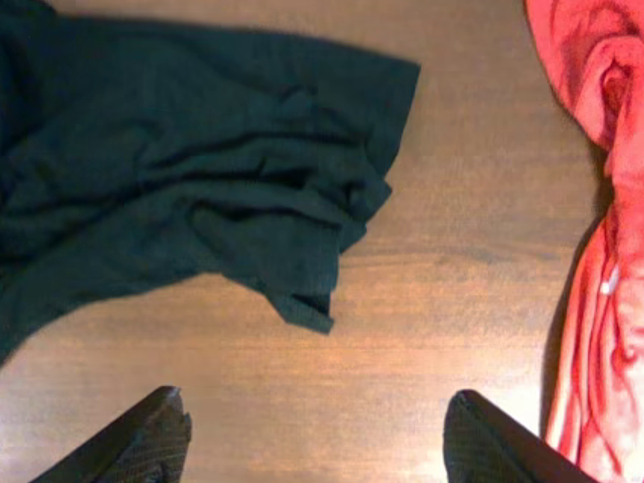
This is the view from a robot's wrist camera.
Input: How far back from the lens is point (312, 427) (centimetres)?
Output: Depth: 43.8 centimetres.
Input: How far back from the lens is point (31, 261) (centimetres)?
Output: Depth: 44.0 centimetres.
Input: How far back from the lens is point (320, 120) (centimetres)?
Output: Depth: 45.6 centimetres.
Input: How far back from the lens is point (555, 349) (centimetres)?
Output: Depth: 42.9 centimetres.
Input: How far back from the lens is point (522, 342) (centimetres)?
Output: Depth: 43.1 centimetres.
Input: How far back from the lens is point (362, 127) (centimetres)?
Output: Depth: 45.2 centimetres.
